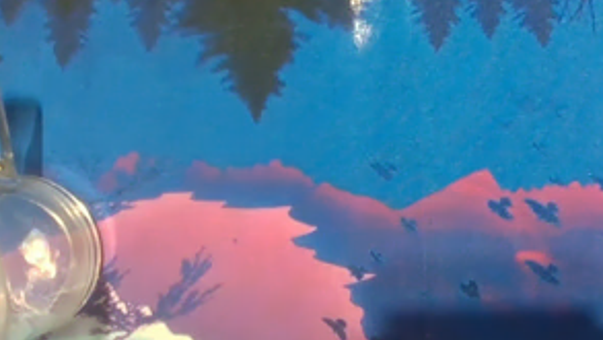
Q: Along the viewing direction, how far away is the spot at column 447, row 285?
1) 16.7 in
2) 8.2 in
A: 1
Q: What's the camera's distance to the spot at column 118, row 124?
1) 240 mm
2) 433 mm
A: 2
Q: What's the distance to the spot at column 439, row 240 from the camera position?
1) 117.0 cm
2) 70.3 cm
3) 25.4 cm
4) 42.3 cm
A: 4
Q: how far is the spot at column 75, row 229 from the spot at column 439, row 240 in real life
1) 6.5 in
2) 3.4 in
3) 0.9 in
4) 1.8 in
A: 1
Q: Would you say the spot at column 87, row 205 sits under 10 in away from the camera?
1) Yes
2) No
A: 2
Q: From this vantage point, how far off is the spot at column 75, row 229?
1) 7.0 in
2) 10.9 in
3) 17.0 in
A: 3
